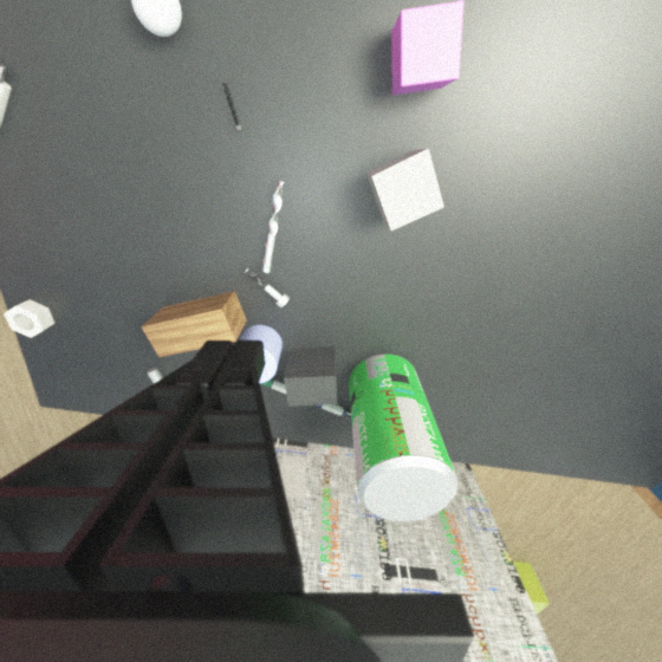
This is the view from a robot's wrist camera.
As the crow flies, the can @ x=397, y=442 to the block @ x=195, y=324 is 170 mm.
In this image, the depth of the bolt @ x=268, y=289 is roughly 258 mm.
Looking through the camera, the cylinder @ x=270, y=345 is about 263 mm away.
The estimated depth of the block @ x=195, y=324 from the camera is 243 mm.
